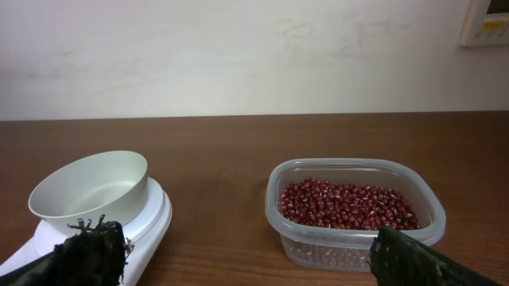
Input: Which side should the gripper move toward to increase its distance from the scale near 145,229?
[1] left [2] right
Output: [2] right
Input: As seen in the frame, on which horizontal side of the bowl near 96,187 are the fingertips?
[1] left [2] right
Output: [2] right
